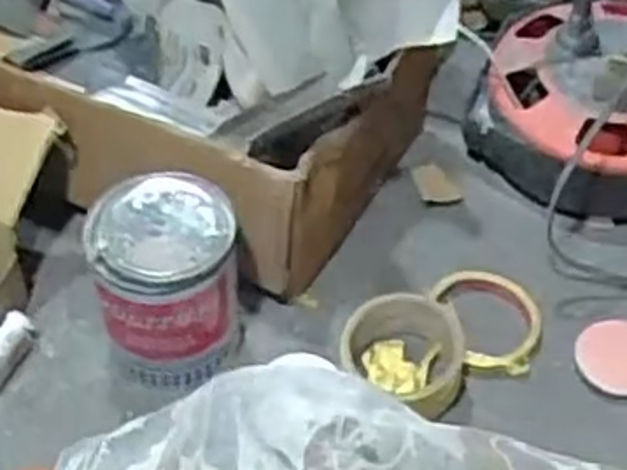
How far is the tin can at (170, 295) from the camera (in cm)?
79.2
